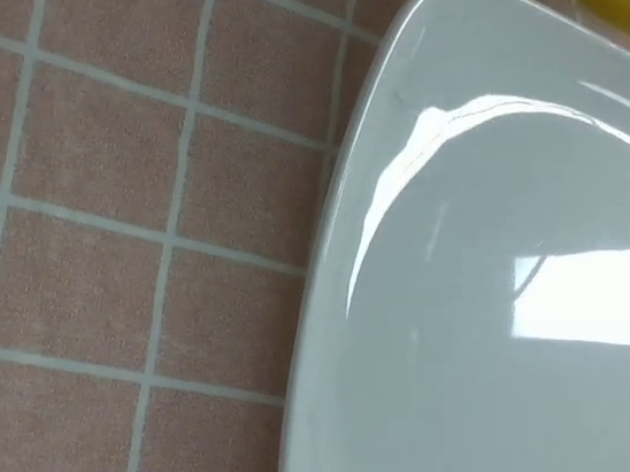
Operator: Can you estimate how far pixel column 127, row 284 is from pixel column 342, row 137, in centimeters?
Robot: Straight line: 8.6 centimeters.
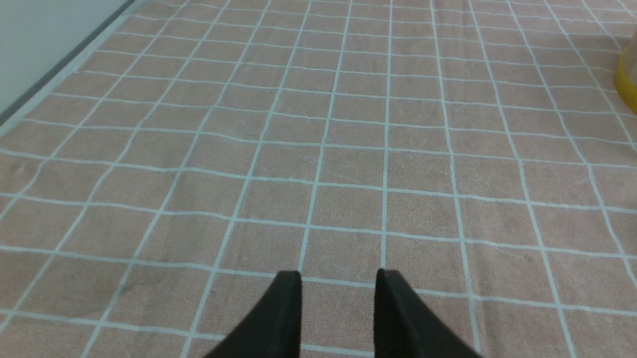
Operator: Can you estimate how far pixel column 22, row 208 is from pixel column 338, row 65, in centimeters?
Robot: Straight line: 28.6 centimeters.
